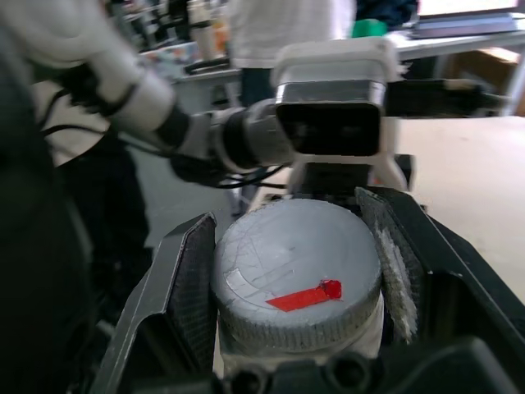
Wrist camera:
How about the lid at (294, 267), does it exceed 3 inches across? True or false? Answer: false
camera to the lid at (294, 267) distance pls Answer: 8.2 centimetres
